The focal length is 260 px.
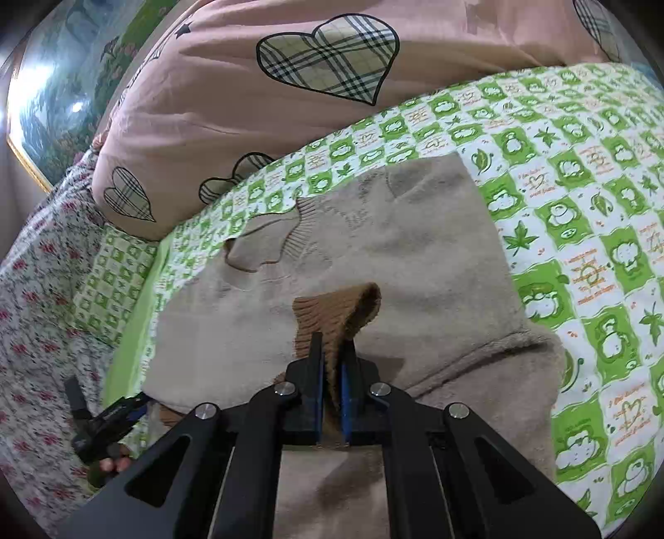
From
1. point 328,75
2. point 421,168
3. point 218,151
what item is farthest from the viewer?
point 218,151

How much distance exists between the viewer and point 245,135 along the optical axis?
33.7 cm

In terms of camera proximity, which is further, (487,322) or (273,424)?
(487,322)

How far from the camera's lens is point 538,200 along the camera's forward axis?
147 millimetres

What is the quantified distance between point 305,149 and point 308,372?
35.5 cm

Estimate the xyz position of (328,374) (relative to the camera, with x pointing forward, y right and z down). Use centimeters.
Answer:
(9.8, -0.1, 4.1)

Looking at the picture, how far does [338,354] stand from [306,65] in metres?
0.34

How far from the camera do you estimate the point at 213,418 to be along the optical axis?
6.3 centimetres

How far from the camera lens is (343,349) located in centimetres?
10.7

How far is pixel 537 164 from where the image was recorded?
0.512 ft

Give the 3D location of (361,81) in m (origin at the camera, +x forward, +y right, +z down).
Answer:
(0.263, 0.040, -0.250)

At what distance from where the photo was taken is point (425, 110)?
0.27m

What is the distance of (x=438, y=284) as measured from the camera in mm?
157

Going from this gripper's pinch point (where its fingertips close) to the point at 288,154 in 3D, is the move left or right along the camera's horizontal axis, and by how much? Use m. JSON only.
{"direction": "left", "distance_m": 0.069}

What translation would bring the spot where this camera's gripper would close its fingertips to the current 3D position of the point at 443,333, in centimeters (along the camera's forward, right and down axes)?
(0.9, 6.6, 0.0)

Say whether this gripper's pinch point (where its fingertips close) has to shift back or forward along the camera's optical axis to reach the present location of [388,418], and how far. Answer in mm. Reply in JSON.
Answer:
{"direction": "back", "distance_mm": 62}

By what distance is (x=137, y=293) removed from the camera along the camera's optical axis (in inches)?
22.54

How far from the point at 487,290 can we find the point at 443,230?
0.193 ft

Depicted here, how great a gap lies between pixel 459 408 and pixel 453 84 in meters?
0.37

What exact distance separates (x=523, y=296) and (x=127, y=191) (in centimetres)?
71.6

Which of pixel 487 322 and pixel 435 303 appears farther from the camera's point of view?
pixel 435 303

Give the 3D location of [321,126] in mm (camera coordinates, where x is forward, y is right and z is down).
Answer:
(325, -14, -210)

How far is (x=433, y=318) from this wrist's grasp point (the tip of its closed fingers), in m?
0.07

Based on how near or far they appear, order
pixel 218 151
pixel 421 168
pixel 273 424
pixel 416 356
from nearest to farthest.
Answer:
1. pixel 273 424
2. pixel 416 356
3. pixel 421 168
4. pixel 218 151

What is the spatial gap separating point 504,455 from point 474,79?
0.39 meters

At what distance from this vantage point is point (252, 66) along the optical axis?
24.8 cm

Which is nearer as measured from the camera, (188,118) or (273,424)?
(273,424)
